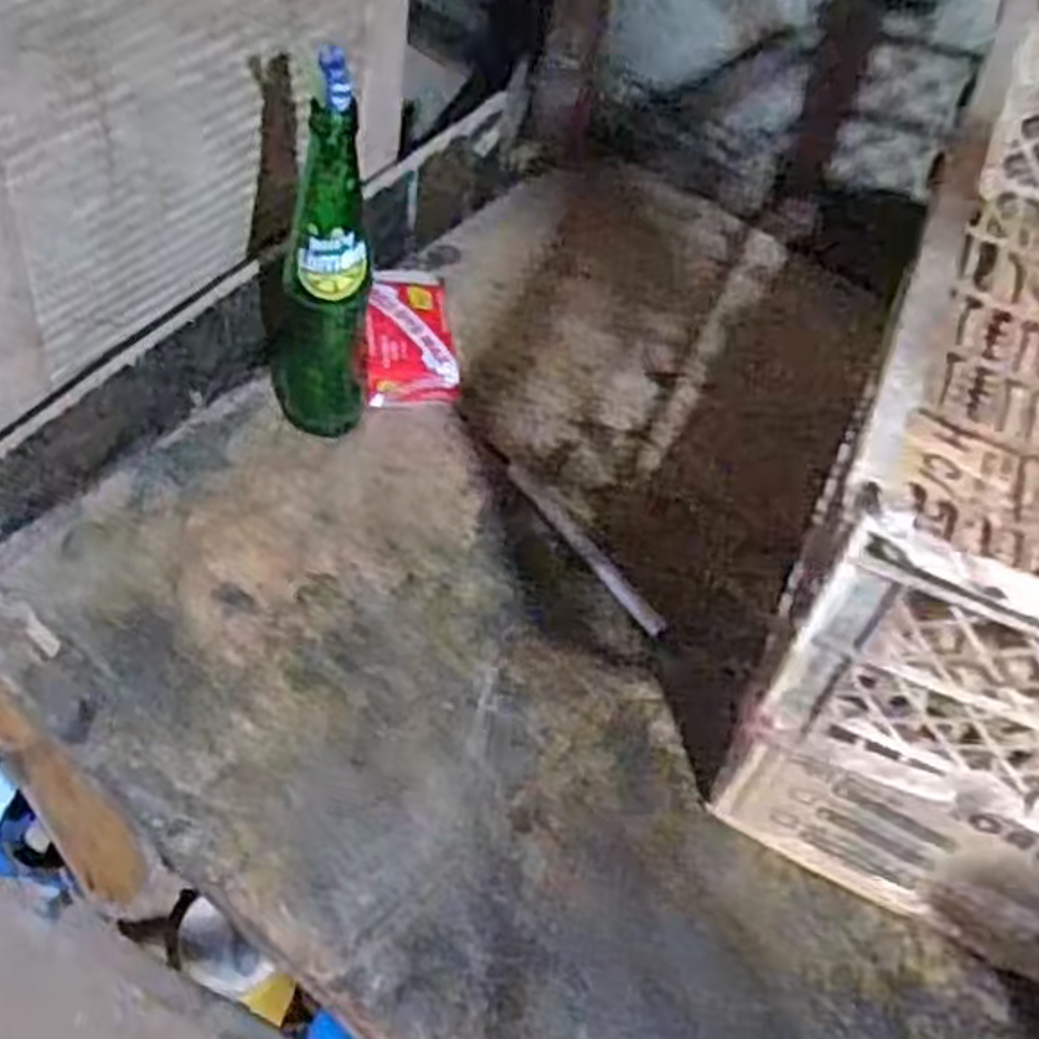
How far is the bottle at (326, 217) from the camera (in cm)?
71.0
